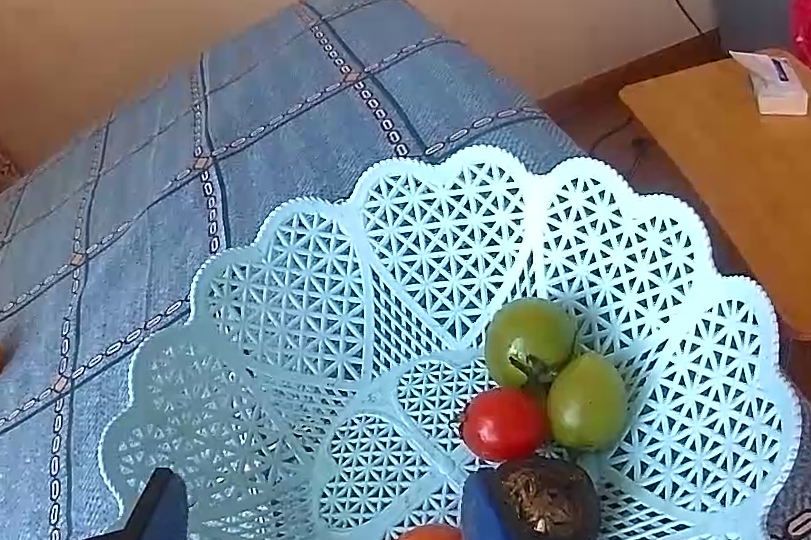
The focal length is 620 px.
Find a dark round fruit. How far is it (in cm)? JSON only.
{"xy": [547, 497], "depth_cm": 16.6}
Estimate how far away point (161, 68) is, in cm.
119.3
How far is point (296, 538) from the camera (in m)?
0.21
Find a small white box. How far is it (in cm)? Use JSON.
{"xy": [772, 80], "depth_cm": 73.2}
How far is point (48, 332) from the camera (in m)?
0.41
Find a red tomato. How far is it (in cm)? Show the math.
Pixel: (503, 422)
Endpoints: (461, 435), (545, 414)
Size in the image = sqrt((545 - 461)^2 + (435 - 414)^2) = 87 px
Physical size: about 2.8 cm
Depth = focal length * physical size / size in the image = 620 * 2.8 / 87 = 20.0 cm
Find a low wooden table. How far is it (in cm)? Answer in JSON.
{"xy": [796, 192], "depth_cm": 66.2}
